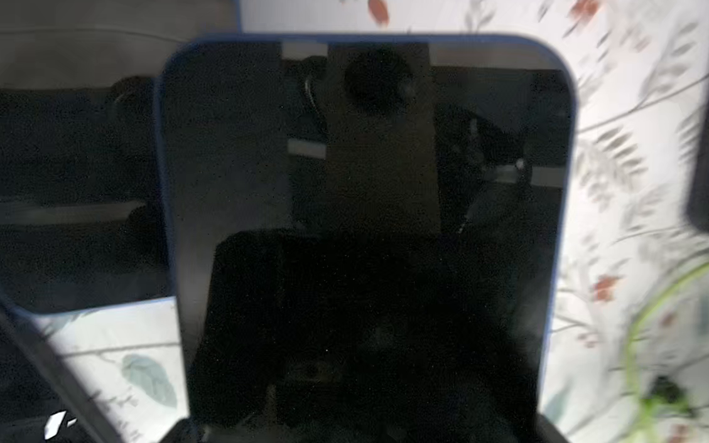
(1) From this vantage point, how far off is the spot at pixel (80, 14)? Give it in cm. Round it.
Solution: Around 11 cm.
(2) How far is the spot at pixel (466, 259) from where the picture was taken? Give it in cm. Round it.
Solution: Around 8 cm.
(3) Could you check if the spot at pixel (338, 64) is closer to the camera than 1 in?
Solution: No.
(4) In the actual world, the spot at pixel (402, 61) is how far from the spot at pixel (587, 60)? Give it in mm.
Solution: Around 130 mm.
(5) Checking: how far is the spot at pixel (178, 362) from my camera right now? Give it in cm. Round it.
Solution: Around 14 cm.
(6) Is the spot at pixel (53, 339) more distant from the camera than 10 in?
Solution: No.
